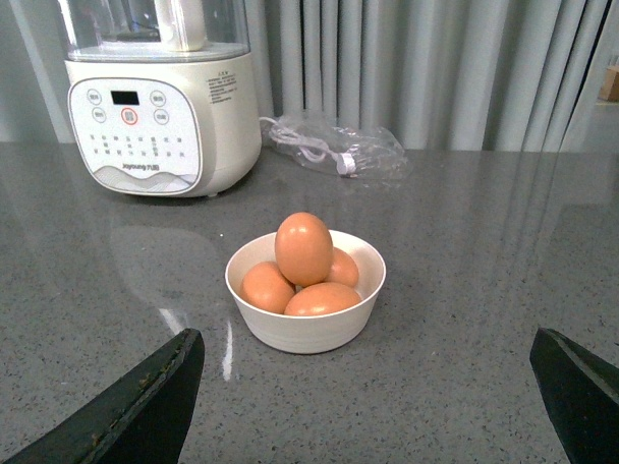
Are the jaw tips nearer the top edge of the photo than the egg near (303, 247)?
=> No.
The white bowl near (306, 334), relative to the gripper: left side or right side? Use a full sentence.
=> To bring the tool in line with the white bowl near (306, 334), nudge it left.
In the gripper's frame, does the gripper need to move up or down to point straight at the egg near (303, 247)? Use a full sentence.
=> For pointing at the egg near (303, 247), the required vertical shift in the gripper's frame is down.
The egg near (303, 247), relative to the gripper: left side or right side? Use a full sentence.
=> To bring the tool in line with the egg near (303, 247), nudge it left.
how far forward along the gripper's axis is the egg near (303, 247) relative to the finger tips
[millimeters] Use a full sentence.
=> Along the gripper's pointing direction, the egg near (303, 247) lies ahead of the fingertips by 173 mm.
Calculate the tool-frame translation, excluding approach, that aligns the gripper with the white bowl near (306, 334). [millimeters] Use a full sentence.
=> Aligning the claw with the white bowl near (306, 334) in gripper coordinates takes 22 mm left and 116 mm down.
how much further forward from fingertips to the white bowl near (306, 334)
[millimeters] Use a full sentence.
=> The along-axis distance from the fingertips to the white bowl near (306, 334) works out to 131 mm.
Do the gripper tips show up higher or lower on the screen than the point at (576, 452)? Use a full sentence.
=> The gripper tips are higher in the picture.
